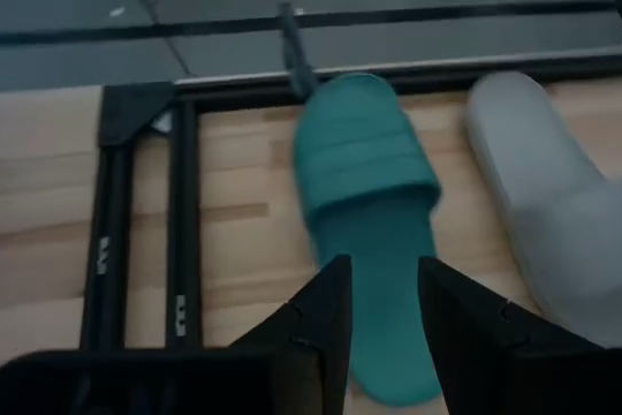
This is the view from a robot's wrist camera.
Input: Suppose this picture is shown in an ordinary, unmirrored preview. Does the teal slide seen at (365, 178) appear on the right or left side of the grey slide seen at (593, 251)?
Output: left
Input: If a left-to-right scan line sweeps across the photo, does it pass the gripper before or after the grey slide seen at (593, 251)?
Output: before
